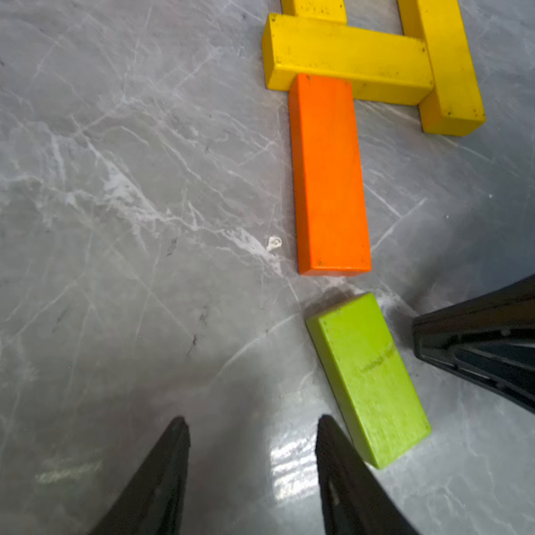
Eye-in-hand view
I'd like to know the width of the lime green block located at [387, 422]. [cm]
3.1 centimetres wide.

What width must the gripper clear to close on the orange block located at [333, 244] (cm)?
Best guess: 3.1 centimetres.

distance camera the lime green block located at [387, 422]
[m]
About 0.119 metres.

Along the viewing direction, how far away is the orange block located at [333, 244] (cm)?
It's roughly 12.8 centimetres from the lens.

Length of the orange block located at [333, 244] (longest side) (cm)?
I make the orange block located at [333, 244] about 9.1 centimetres.

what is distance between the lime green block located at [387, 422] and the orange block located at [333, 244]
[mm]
Estimated: 70 millimetres.

